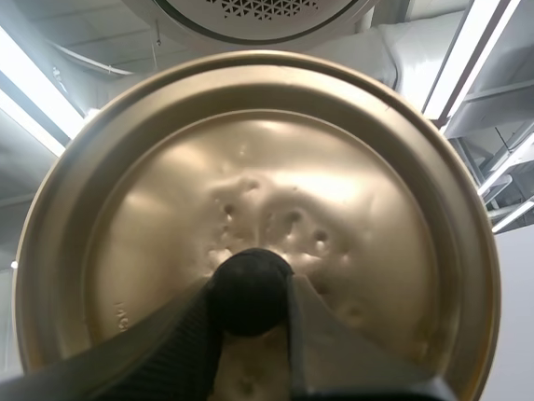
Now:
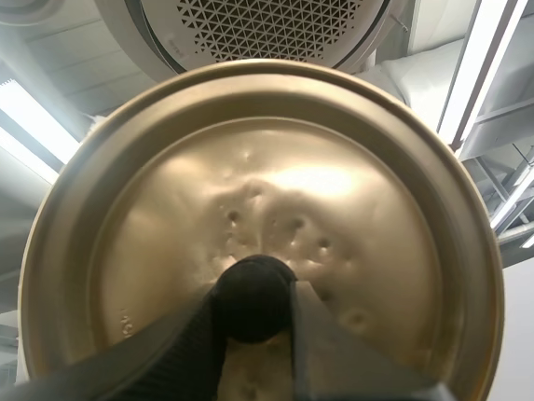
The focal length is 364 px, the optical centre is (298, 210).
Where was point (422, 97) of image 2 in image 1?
[415, 69]
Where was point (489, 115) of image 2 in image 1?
[478, 94]
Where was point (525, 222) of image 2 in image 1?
[495, 208]
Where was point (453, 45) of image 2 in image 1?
[452, 16]
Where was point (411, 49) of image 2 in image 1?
[409, 15]
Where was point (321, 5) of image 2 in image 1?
out of view
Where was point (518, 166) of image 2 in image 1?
[497, 152]
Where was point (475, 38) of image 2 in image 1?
[477, 8]
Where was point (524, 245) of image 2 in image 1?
[491, 230]
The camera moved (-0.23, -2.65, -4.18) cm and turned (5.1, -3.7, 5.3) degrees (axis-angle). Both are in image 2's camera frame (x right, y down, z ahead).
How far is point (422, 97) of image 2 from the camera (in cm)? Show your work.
In image 1: (415, 69)
Lens distortion: small
Corrected for the turn = (415, 69) rotated by (-5.1, 3.7, -5.3) degrees = (425, 91)
Shift in y = 91 − 97 = -6 px, too small to triangulate
Depth ≈ 192.4 cm
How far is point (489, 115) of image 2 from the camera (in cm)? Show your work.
In image 1: (478, 94)
Lens distortion: small
Corrected for the turn = (478, 94) rotated by (-5.1, 3.7, -5.3) degrees = (493, 108)
Shift in y = 108 − 115 = -7 px, too small to triangulate
Depth ≈ 224.8 cm
